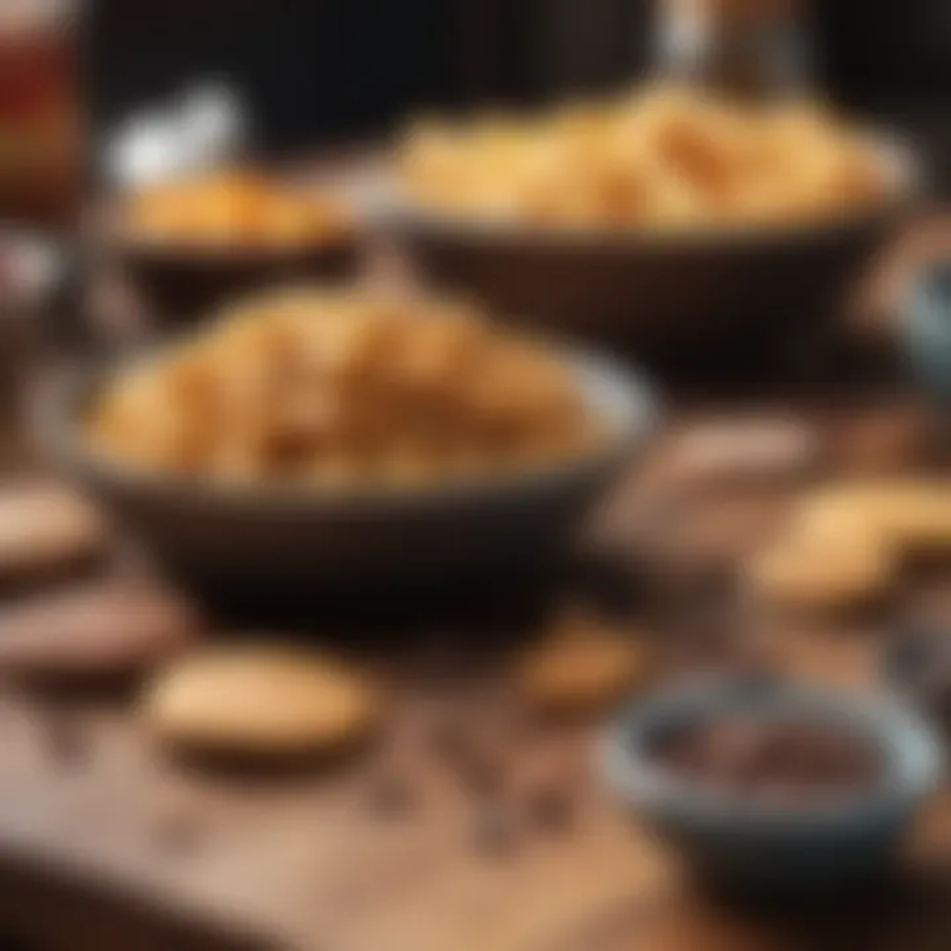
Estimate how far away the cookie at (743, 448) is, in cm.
140.4
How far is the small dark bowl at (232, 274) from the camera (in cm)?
150.9
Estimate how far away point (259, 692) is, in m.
1.188
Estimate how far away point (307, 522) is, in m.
1.255
